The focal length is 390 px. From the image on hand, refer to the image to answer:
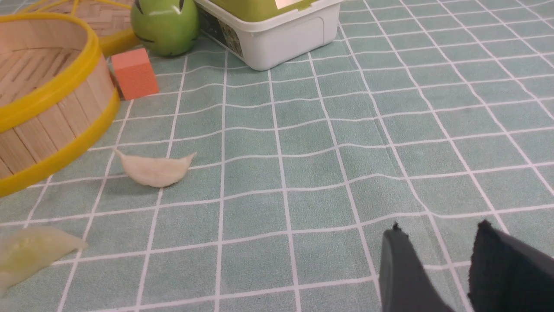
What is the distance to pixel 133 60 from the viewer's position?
1.302 ft

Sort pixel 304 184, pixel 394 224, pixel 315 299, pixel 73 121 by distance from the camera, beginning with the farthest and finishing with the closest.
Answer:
1. pixel 73 121
2. pixel 304 184
3. pixel 394 224
4. pixel 315 299

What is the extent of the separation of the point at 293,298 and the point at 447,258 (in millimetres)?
100

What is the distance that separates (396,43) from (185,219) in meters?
0.320

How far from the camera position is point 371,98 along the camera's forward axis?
1.252ft

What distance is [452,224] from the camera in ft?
0.876

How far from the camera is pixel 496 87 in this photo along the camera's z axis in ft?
1.240

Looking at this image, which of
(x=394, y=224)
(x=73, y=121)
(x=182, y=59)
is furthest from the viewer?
(x=182, y=59)

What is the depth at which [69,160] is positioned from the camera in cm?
34.1

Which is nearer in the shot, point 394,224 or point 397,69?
point 394,224

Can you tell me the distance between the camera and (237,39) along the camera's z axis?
42.1 cm

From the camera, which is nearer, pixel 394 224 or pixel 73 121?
pixel 394 224

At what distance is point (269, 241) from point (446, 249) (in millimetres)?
115

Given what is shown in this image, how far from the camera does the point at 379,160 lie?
31.6 centimetres

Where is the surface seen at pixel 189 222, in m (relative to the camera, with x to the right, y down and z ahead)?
(-0.069, 0.043, 0.285)

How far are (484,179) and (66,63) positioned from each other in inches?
16.57

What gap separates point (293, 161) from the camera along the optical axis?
322 mm

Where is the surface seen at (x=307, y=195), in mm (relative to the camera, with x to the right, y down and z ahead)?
(16, 24, 294)

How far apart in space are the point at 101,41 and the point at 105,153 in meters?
0.194

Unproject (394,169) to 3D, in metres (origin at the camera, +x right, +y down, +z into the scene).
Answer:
(0.086, 0.005, 0.308)

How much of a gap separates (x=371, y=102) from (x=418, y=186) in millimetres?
113

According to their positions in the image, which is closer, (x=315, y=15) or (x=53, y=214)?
(x=53, y=214)

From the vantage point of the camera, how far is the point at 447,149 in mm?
321
